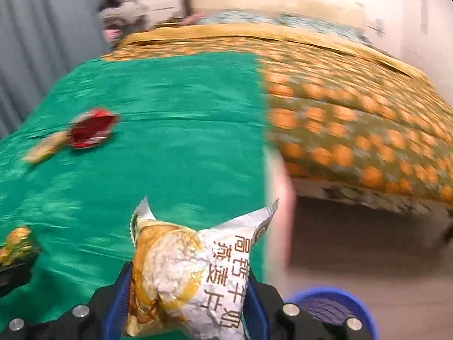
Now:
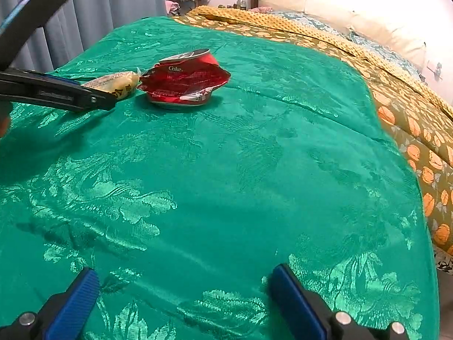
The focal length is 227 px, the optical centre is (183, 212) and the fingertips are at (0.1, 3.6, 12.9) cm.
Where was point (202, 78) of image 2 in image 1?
[100, 126]
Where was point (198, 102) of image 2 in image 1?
[102, 142]
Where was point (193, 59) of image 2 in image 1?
[90, 119]
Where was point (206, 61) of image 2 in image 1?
[98, 116]
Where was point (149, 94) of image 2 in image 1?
[73, 144]
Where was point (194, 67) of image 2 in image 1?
[92, 122]
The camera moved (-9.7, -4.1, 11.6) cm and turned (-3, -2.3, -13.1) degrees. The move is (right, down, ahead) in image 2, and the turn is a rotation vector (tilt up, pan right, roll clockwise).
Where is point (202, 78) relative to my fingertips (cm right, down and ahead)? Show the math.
Same point in image 1: (100, 126)
Lens distortion: too large to triangulate
Depth ≈ 19.3 cm
Right of the camera ≈ 1.9 cm
Down from the camera ≈ -13.2 cm
From the fingertips = (right, down, depth) - fingertips = (1.9, -13.2, 19.3) - (0.1, 3.6, 12.9) = (1.8, -16.8, 6.4) cm
Between the fingers? no
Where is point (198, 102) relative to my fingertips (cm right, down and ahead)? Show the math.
Same point in image 1: (102, 142)
Lens distortion: too large to triangulate
Depth ≈ 20.5 cm
Right of the camera ≈ 1.4 cm
Down from the camera ≈ -10.9 cm
From the fingertips = (right, down, depth) - fingertips = (1.4, -10.9, 20.5) - (0.1, 3.6, 12.9) = (1.3, -14.5, 7.6) cm
Between the fingers? no
